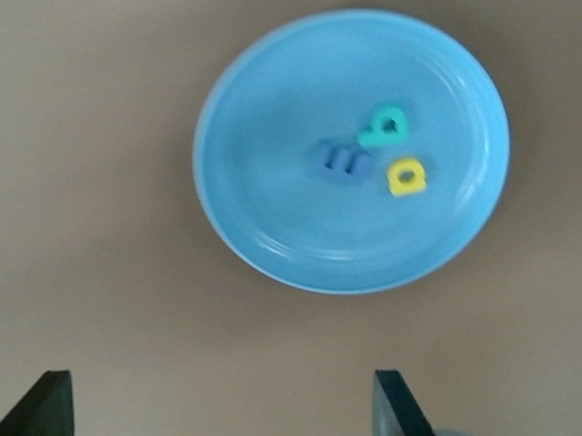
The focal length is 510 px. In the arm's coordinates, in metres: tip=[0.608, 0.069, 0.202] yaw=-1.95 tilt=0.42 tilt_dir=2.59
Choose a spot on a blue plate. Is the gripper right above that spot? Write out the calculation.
Blue plate: at (267, 129)
Going straight down, the gripper lands at: (262, 138)
Gap right in the picture ≈ 0.003 m
Gap up in the picture ≈ 0.006 m
Picture right, in the arm's axes = (cos(yaw), sin(yaw)) = (cos(-1.95), sin(-1.95)) = (-0.370, -0.929)
Picture up, in the arm's axes = (-sin(yaw), cos(yaw)) = (0.929, -0.370)
Move = gap right * picture right + gap up * picture up = 0.003 * (-0.370, -0.929) + 0.006 * (0.929, -0.370) = (0.004, -0.005) m
Goal = tip + move = (0.608, 0.069) + (0.004, -0.005) = (0.612, 0.064) m
Length of the move = sqrt(0.004^2 + (-0.005)^2) = 0.006 m
Lined up (within 0.02 m)? 0.006 < 0.02, so yes
